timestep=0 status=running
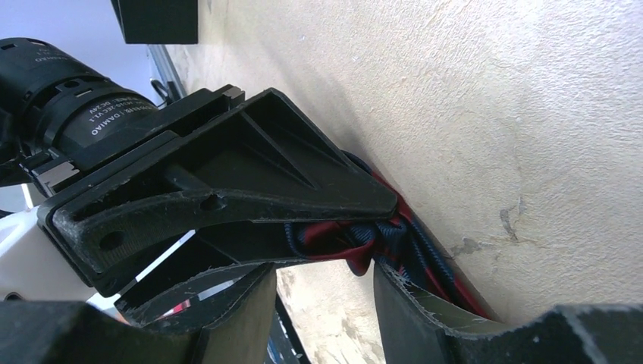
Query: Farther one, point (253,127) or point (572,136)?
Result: point (253,127)
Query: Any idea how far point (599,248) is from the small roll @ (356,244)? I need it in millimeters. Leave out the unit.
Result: 92
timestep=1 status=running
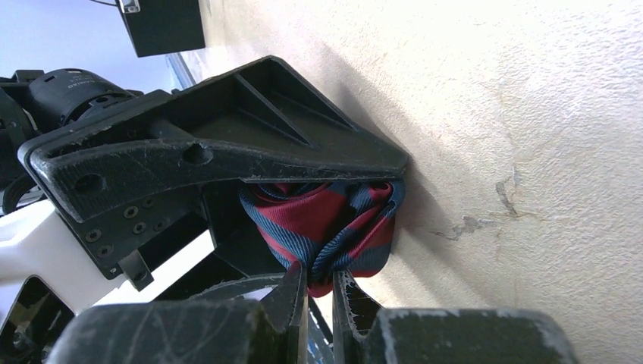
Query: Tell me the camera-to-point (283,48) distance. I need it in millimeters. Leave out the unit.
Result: 212
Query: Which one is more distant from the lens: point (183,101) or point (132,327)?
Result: point (183,101)
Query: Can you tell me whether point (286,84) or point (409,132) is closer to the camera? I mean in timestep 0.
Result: point (409,132)
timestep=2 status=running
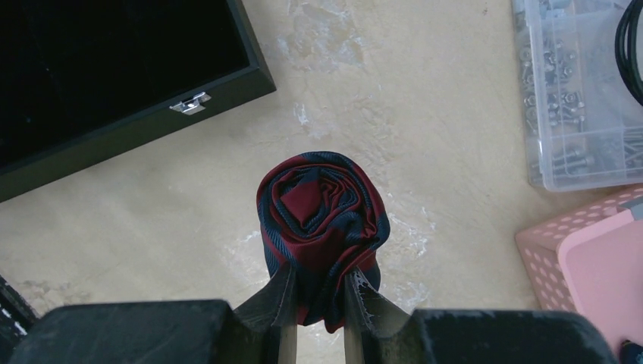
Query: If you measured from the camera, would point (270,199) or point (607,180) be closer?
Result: point (270,199)
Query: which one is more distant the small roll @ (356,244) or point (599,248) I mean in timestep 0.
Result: small roll @ (356,244)
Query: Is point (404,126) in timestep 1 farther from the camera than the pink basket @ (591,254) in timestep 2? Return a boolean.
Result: false
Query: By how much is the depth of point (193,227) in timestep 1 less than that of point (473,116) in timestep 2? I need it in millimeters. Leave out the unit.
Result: 153
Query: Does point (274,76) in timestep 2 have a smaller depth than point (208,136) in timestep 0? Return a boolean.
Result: false
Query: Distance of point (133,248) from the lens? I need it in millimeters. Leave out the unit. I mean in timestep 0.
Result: 113
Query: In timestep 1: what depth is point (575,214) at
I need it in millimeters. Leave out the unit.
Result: 87
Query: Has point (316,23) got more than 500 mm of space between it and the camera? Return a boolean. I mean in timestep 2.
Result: false
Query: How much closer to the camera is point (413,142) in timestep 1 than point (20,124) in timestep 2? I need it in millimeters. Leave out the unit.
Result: 204
